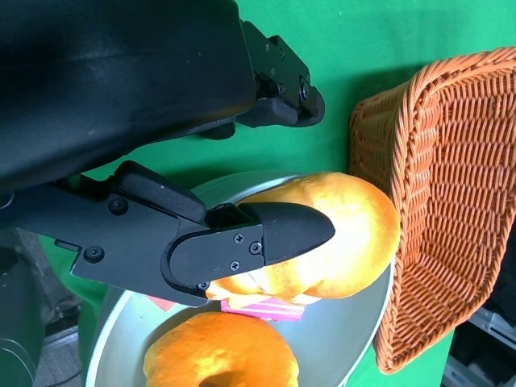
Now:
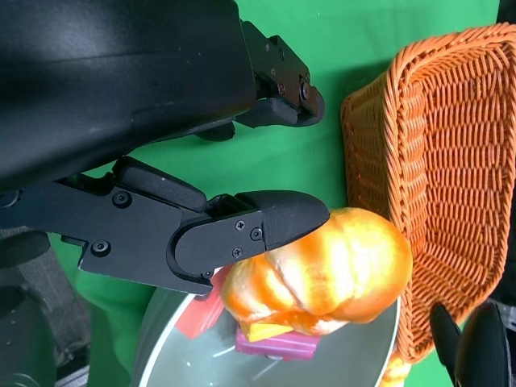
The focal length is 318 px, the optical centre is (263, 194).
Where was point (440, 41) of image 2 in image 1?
[466, 61]
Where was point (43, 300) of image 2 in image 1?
[34, 263]
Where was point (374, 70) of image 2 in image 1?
[392, 77]
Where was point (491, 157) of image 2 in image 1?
[499, 179]
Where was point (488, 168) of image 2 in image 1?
[493, 190]
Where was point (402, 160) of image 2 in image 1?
[407, 182]
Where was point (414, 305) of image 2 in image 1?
[398, 315]
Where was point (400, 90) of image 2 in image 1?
[415, 112]
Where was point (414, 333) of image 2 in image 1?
[395, 344]
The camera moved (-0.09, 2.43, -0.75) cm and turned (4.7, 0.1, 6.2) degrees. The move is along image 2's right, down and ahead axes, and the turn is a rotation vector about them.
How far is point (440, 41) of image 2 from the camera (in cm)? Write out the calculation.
Match in image 1: (466, 61)
Lens distortion: small
With the camera's turn undone = (466, 61) rotated by (-4.7, -0.1, -6.2) degrees = (445, 71)
Shift in y = 71 - 41 = 30 px
Pixels from centre = 71 - 194 = -123 px
Depth = (focal length × move down - pixels from centre × move ahead) / shift = (318 × 2.43 - (-123) × (-0.75)) / 30 = (772.74 - 92.25) / 30 = 680.49 / 30 = 22.7 cm
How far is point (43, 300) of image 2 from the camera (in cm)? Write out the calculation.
Match in image 1: (34, 263)
Lens distortion: small
With the camera's turn undone = (34, 263) rotated by (-4.7, -0.1, -6.2) degrees = (38, 316)
Shift in y = 316 - 300 = 16 px
Pixels from centre = 316 - 194 = 122 px
Depth = (focal length × move down - pixels from centre × move ahead) / shift = (318 × 2.43 - 122 × (-0.75)) / 16 = (772.74 - (-91.5)) / 16 = 864.24 / 16 = 54.0 cm
